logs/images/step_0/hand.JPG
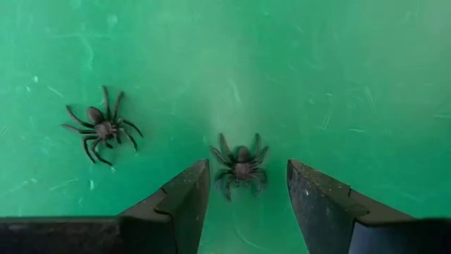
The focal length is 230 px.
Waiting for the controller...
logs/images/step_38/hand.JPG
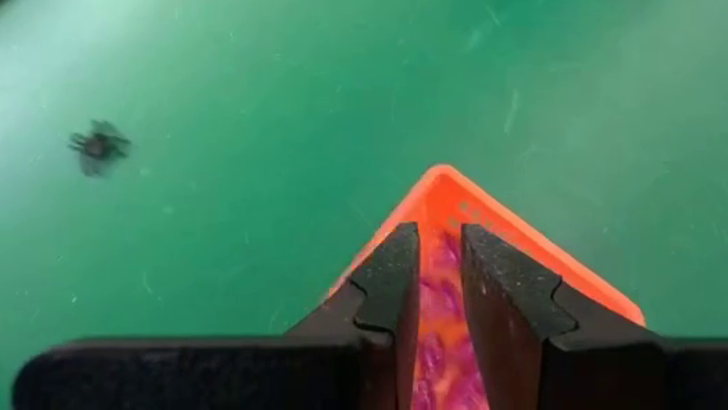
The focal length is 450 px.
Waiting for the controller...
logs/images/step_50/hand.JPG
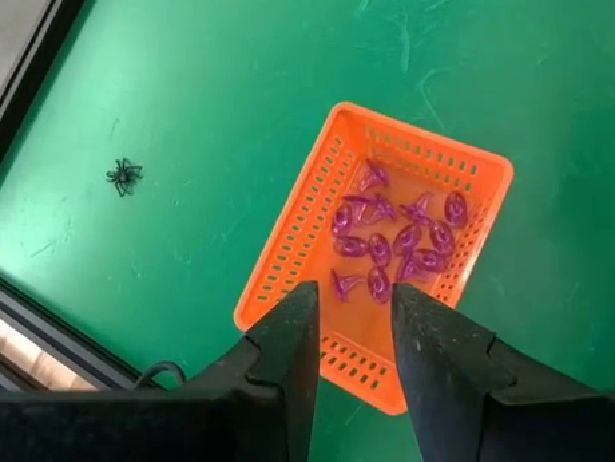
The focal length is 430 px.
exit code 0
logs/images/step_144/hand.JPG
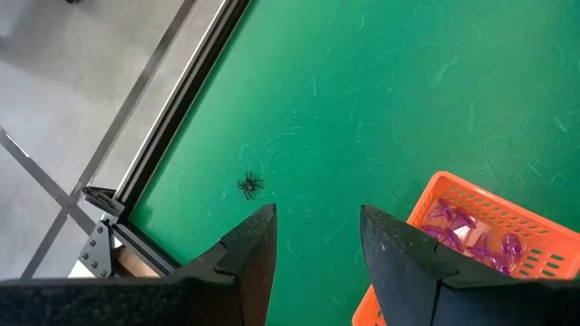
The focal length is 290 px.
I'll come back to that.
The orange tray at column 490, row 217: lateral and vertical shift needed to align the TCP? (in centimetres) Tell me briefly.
I'd say 16.8 centimeters right and 7.8 centimeters down.
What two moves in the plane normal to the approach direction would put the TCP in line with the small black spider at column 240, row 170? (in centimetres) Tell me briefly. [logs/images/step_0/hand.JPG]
About 0.4 centimeters left and 0.1 centimeters down.
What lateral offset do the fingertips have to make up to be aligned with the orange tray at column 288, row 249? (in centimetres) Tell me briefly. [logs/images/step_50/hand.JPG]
Around 2.9 centimeters left.
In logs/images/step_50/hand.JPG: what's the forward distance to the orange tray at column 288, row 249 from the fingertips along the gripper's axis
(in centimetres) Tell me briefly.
The orange tray at column 288, row 249 is 15.8 centimeters ahead.
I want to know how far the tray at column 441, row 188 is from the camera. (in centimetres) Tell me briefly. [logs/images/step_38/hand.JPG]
Somewhere near 21.3 centimeters.
